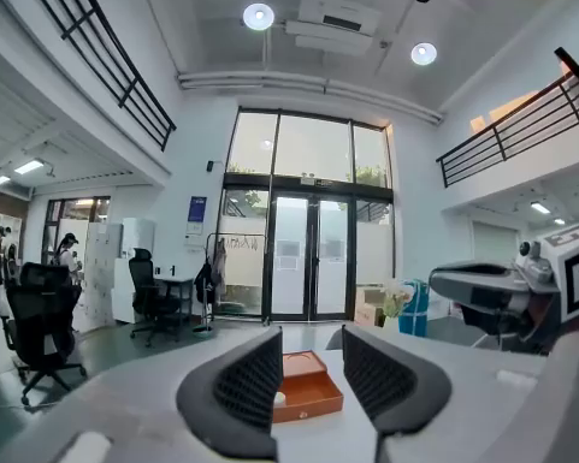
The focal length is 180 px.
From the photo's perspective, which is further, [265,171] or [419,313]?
[265,171]

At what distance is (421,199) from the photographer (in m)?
2.98

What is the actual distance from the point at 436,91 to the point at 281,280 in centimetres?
531.5

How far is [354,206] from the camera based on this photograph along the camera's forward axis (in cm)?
317.3

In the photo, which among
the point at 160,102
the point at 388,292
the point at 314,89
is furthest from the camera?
the point at 314,89

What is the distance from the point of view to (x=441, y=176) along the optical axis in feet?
10.05

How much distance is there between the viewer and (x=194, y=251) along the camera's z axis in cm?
272.5

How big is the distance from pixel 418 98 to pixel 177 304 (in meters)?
6.22

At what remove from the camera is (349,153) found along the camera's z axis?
3.36m

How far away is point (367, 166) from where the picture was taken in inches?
131.82

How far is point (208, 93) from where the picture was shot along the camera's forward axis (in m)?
3.15

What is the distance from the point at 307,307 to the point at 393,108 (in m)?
4.35

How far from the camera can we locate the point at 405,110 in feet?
9.78

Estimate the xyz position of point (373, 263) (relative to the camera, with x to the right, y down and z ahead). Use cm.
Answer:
(152.9, 59.8, 306.9)

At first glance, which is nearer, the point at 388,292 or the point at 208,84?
the point at 388,292

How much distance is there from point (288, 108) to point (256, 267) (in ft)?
10.64

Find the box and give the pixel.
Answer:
[305,385]

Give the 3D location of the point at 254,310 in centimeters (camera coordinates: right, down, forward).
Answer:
(-59.9, 133.1, 290.0)
